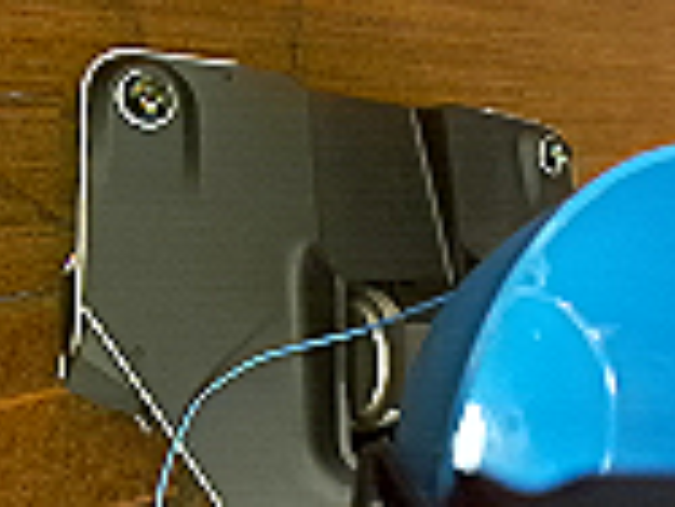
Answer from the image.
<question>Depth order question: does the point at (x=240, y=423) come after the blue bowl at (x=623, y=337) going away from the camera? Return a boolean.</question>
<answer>true</answer>
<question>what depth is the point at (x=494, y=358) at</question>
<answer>17 cm</answer>
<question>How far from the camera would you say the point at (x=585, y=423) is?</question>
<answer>18 cm</answer>
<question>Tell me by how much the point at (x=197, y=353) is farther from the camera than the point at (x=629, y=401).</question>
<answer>24 cm</answer>
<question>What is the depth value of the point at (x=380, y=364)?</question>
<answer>41 cm</answer>
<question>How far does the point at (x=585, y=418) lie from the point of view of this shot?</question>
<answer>18 cm</answer>
